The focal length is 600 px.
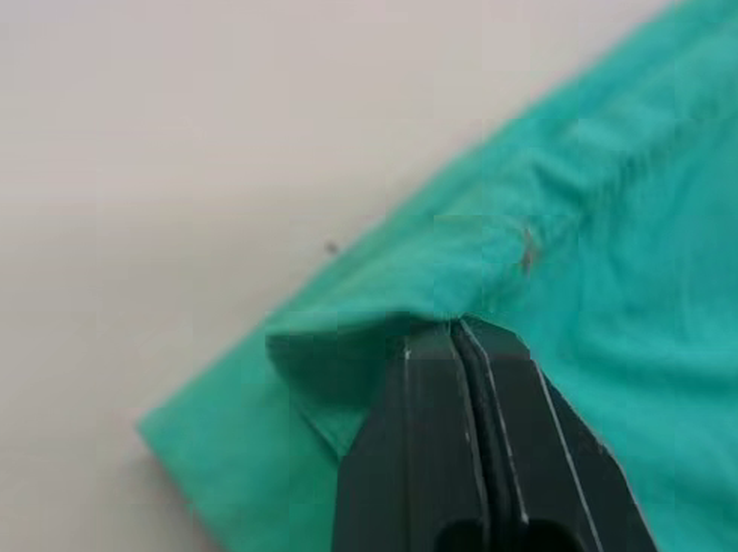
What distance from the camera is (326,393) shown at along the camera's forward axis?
0.315ft

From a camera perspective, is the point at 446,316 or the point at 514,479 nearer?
the point at 514,479

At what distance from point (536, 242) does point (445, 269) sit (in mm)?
25

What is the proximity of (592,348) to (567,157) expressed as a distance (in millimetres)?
42

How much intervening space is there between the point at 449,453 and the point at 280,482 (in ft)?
0.142

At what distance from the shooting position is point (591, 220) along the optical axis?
4.74 inches

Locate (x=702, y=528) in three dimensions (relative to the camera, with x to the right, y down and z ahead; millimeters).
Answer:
(56, 42, 95)

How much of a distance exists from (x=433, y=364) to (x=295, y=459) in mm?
37

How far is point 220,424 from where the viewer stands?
103 mm

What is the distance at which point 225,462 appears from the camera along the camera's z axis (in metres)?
0.099

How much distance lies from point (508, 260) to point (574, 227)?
22 mm

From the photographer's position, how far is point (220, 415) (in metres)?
0.104

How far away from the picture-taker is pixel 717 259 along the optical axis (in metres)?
0.122

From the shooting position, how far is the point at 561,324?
11.1 centimetres

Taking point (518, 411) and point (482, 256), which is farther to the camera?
point (482, 256)

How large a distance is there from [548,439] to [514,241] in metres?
0.053

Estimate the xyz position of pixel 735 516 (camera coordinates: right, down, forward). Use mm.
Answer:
(62, 41, 96)

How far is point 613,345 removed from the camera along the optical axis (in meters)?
0.112

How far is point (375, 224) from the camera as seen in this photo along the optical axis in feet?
0.459

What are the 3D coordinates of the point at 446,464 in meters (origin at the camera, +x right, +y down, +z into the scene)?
(0.008, 0.019, 0.060)
